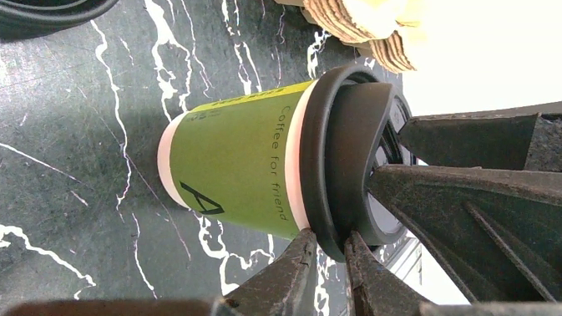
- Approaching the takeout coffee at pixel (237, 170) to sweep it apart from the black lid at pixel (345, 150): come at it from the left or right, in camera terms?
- Right.
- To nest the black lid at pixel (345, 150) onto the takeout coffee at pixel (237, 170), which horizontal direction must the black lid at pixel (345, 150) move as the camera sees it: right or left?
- Left.
